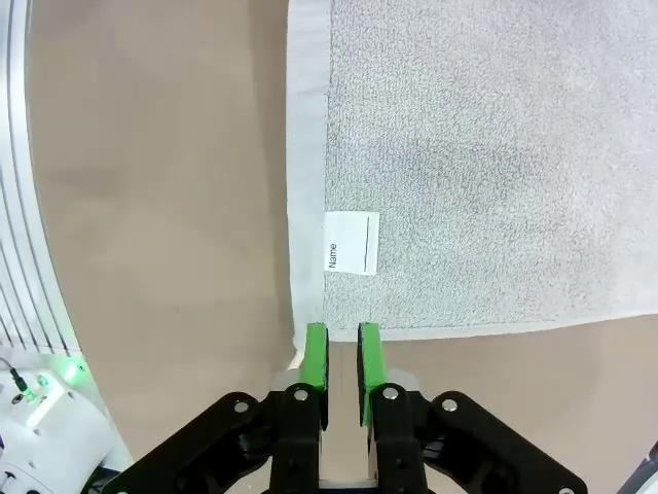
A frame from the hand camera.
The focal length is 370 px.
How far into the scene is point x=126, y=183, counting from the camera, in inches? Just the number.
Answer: 6.6
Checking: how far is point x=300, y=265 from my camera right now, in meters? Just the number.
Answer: 0.185
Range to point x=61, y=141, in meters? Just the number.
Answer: 0.156
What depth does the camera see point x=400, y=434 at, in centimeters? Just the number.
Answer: 8.5
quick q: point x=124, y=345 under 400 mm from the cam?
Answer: Yep
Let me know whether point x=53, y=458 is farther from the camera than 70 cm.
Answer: Nope
